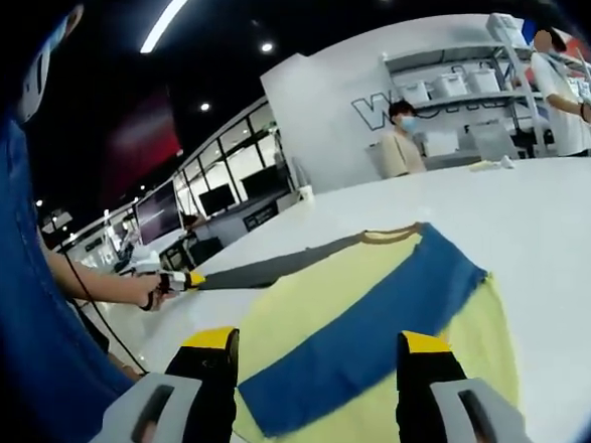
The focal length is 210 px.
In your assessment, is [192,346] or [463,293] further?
[463,293]

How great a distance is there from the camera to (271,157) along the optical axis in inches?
159.09

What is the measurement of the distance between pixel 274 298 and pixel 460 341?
0.28 m

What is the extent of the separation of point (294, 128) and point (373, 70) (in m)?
1.37

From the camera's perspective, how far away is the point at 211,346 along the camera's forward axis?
0.265 ft

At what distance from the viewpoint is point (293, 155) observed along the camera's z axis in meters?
2.88

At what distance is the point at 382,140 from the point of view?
139.9 cm

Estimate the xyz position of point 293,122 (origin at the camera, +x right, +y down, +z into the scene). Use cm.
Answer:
(-4.4, -141.6, 281.1)

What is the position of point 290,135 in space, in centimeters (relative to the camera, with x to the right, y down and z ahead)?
(-8.4, -123.6, 288.8)

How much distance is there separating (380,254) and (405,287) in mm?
116

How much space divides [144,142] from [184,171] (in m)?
5.76

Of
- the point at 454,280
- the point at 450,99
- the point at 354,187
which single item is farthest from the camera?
the point at 450,99

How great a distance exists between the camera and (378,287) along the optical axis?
26.9cm

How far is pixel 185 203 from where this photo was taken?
6025 millimetres

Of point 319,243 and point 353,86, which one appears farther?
point 353,86

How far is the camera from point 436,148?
179.7 cm

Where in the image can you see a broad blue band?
(378,326)

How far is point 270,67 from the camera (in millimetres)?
2721
